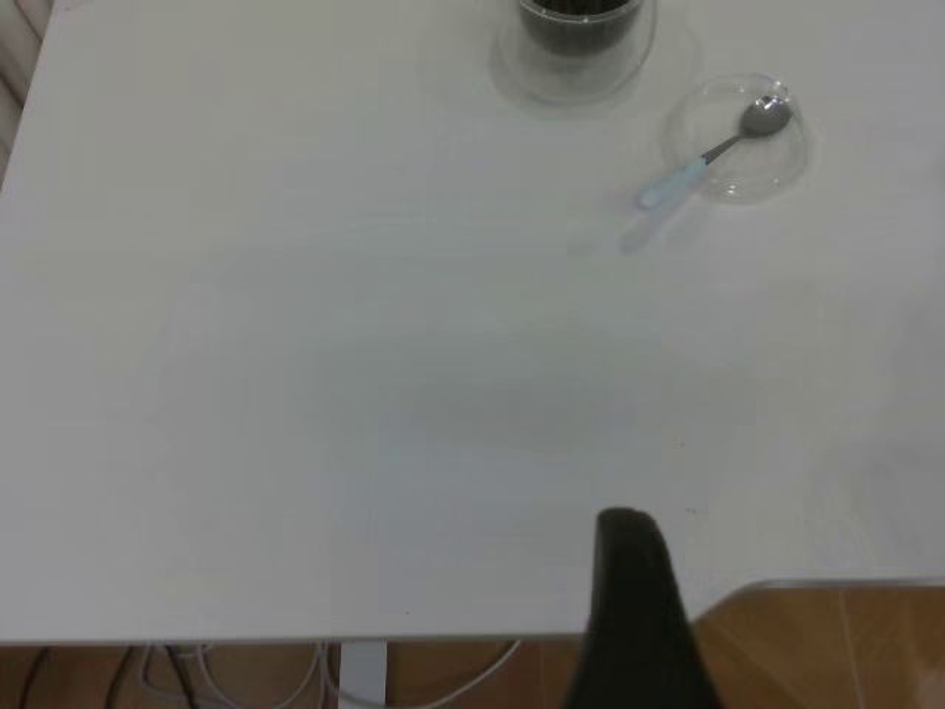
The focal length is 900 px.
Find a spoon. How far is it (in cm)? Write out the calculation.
Pixel: (770, 114)
Edge pixels: (636, 200), (785, 104)
Size in the image = sqrt((785 - 636)**2 + (200 - 104)**2) = 177 px
Physical size ~ 11.3 cm
Depth = focal length * physical size / size in the image = 900 * 11.3 / 177 = 57.5 cm
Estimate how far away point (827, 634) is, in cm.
116.1
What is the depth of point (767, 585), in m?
0.464
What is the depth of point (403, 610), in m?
0.466
